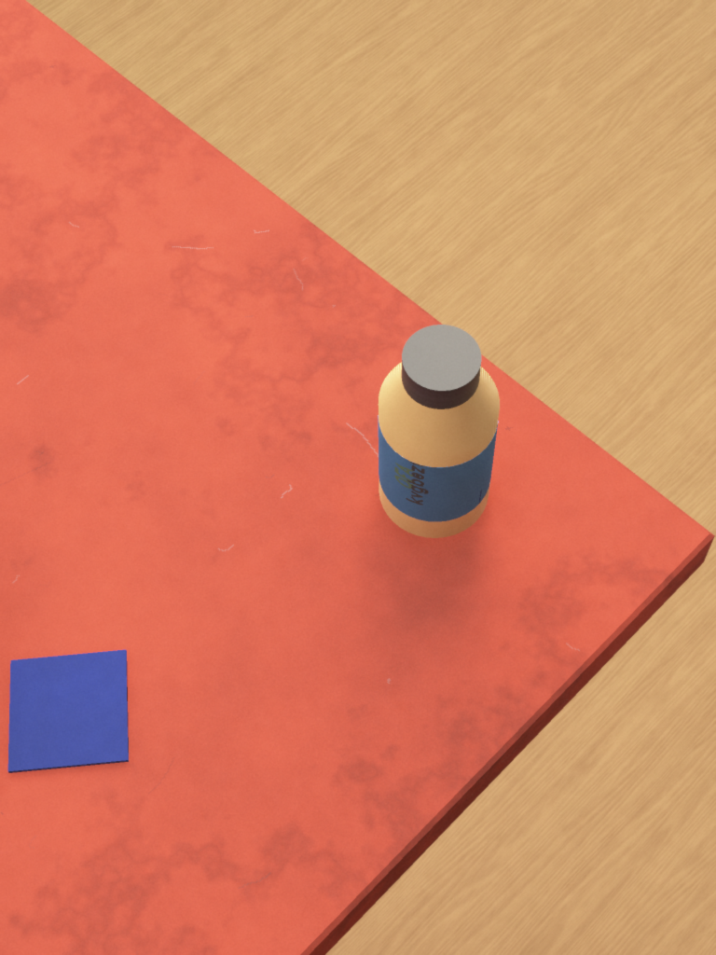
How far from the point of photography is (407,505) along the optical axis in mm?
615

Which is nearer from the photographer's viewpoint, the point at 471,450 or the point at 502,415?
the point at 471,450

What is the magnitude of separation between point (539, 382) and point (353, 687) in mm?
1049

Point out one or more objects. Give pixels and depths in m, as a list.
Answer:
- tile [68, 711]: 0.596 m

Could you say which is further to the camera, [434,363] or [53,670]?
[53,670]

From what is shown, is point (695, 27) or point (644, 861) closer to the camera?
point (644, 861)

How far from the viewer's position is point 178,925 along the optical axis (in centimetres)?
55.5

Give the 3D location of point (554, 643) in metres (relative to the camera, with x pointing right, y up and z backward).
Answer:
(0.081, -0.069, -0.609)

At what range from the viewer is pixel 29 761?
58.5cm

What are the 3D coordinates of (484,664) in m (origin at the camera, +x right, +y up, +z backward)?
(0.052, -0.076, -0.605)

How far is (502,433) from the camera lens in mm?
659

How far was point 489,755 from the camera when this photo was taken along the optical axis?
23.06 inches

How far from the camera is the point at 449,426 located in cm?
56.5

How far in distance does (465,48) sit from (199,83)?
0.336 meters

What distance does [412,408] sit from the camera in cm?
56.5

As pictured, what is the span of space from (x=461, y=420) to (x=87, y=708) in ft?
0.624

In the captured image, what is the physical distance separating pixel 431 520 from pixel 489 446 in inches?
1.93

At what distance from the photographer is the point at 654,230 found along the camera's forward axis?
171.3cm
